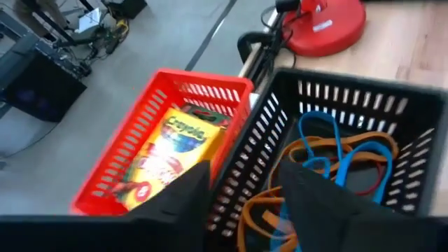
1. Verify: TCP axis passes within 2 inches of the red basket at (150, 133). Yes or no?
No
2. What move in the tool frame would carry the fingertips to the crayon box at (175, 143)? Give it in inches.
2.1 inches left; 1.0 inches down; 3.3 inches forward
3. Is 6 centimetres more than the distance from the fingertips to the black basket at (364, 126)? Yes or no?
No
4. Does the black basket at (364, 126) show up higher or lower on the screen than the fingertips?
Higher
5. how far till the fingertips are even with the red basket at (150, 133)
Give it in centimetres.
11.1 centimetres
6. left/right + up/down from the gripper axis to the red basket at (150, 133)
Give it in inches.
3.3 inches left; 1.0 inches down
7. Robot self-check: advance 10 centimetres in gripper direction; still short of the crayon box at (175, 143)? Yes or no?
No
